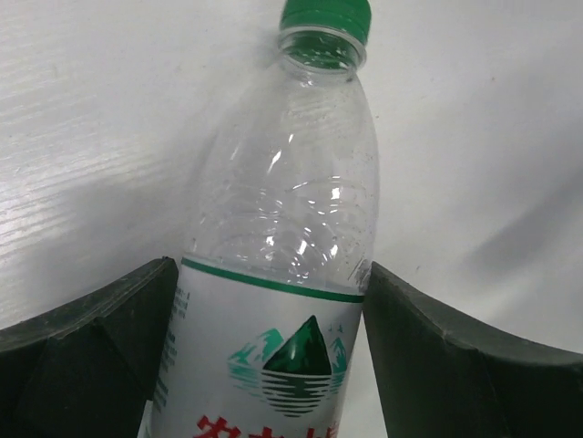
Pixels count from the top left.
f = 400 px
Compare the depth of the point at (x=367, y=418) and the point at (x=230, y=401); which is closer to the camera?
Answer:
The point at (x=230, y=401).
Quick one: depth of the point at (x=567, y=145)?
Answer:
9.9 in.
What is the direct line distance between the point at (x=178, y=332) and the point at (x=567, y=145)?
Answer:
10.2 in.
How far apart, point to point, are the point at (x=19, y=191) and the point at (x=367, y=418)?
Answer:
7.0 in.
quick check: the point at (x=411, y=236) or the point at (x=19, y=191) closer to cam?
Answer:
The point at (x=19, y=191).
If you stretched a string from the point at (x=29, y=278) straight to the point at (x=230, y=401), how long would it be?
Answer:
3.3 in.
